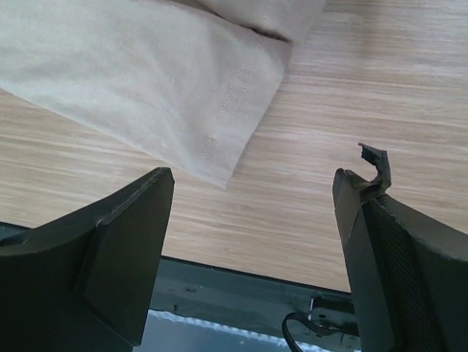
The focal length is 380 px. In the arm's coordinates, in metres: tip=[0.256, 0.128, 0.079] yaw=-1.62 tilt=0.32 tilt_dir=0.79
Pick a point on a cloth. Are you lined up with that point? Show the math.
Cloth: pixel (171, 78)
Spot straight below the gripper: (284, 87)
Gap right in the picture ≈ -0.064 m
Gap up in the picture ≈ -0.002 m
Picture right, in the arm's axes = (cos(yaw), sin(yaw)) = (cos(-1.62), sin(-1.62)) = (-0.049, -0.999)
Picture up, in the arm's axes = (-sin(yaw), cos(yaw)) = (0.999, -0.049)
Move = gap right · picture right + gap up · picture up = -0.064 · (-0.049, -0.999) + (-0.002) · (0.999, -0.049) = (0.001, 0.064) m
New position = tip + move = (0.256, 0.128) + (0.001, 0.064) = (0.257, 0.192) m
Length of the move = √(0.001² + 0.064²) = 0.064 m
Lined up (within 0.02 m)? 0.064 ≥ 0.02, so no
